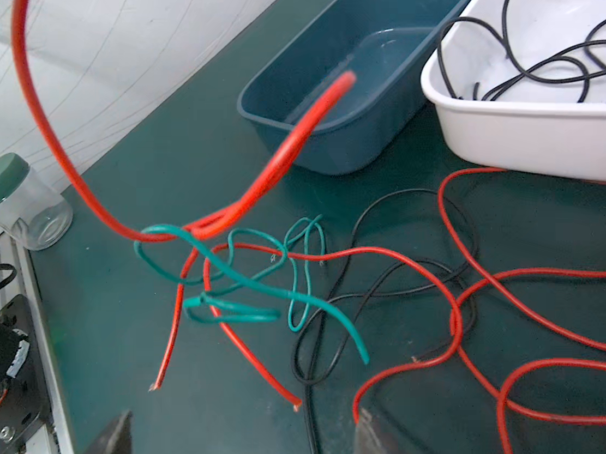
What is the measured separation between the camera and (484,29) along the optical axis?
34.4 centimetres

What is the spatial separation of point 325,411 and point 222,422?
0.072 m

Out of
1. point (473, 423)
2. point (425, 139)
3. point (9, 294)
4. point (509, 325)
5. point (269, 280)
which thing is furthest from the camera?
point (9, 294)

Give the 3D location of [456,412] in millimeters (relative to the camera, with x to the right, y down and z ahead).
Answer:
(79, 93, 214)

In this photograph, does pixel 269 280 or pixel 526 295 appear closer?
pixel 526 295

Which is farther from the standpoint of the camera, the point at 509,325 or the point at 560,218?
the point at 560,218

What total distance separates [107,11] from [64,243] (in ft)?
1.221

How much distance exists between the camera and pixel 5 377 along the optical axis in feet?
1.038

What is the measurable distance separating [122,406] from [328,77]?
0.401 m

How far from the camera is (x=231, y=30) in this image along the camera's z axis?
28.56 inches

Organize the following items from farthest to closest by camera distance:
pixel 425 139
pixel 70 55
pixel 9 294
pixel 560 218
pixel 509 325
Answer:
1. pixel 70 55
2. pixel 9 294
3. pixel 425 139
4. pixel 560 218
5. pixel 509 325

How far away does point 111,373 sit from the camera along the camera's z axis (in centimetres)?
30.2

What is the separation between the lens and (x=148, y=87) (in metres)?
0.648

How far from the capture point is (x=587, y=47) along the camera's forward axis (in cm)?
34.1

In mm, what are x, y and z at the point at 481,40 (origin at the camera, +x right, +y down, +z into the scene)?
(150, -151, 346)

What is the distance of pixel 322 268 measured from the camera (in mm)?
299

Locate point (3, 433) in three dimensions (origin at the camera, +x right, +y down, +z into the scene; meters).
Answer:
(-0.263, 0.171, 0.282)

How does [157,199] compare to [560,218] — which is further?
[157,199]

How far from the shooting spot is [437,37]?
1.064 ft

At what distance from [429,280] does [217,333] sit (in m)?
0.162

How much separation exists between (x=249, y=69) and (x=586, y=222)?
1.570 ft

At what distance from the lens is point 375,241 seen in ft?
0.980

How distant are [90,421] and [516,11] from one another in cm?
50.6
